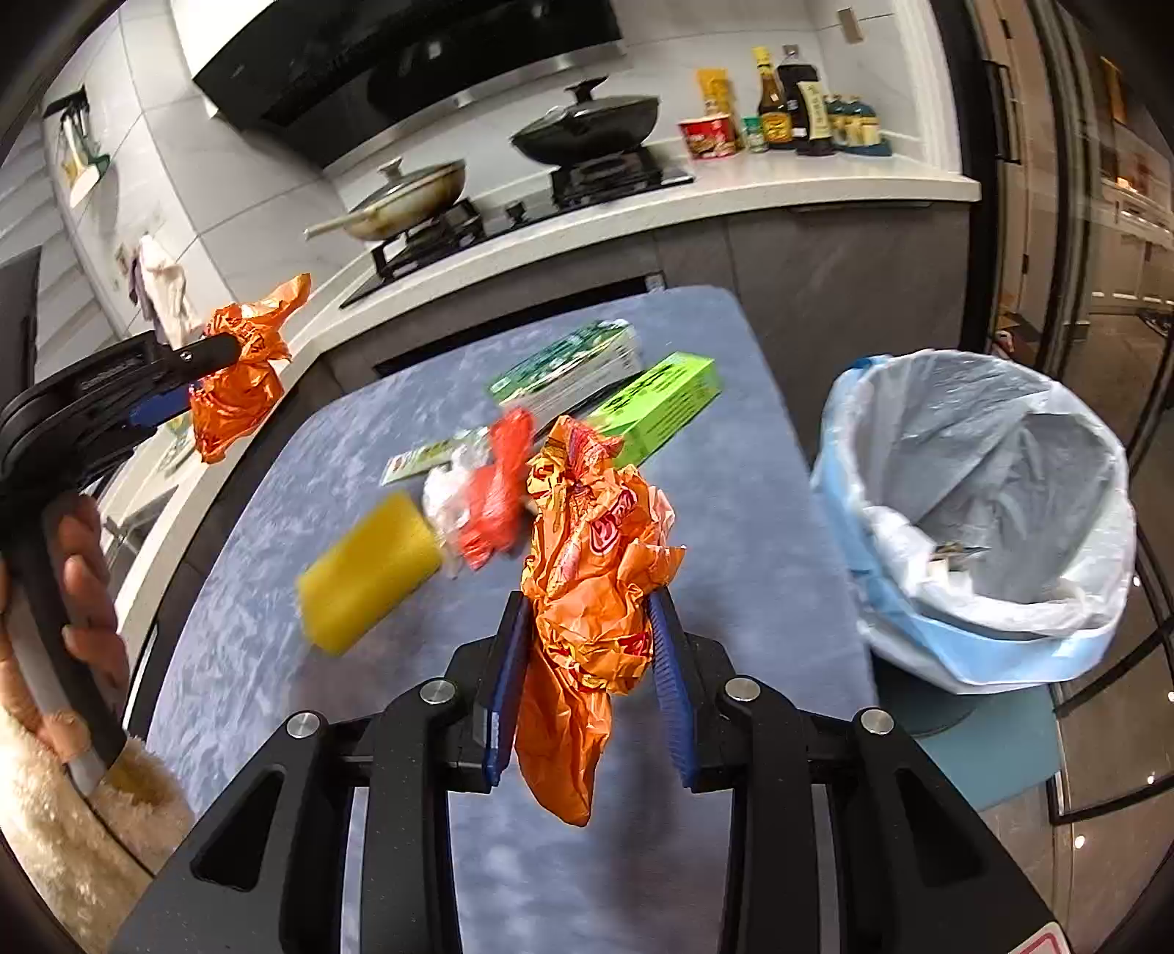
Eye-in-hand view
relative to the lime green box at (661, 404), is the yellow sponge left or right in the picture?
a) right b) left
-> b)
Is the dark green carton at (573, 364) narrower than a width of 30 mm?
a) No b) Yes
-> a)
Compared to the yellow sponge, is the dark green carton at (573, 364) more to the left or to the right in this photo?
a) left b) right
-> b)
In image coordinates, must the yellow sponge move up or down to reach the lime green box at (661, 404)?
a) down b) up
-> b)
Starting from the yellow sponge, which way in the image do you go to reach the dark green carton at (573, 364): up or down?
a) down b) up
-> b)
